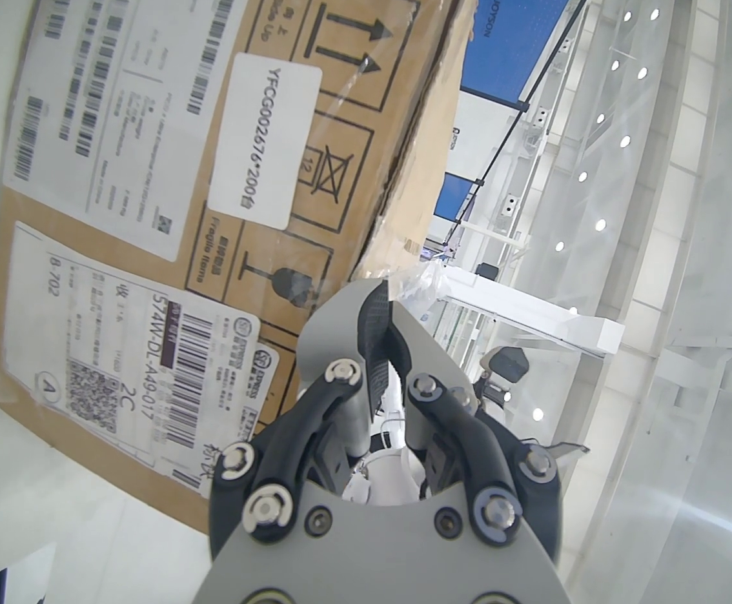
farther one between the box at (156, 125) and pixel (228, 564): the box at (156, 125)
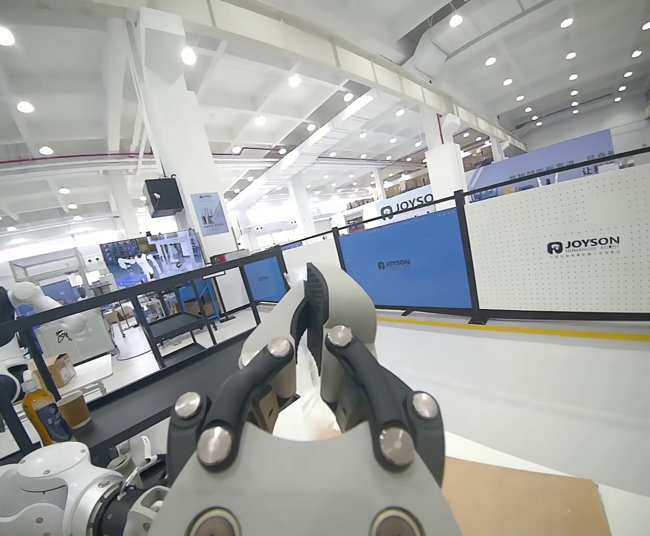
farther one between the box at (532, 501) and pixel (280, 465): the box at (532, 501)
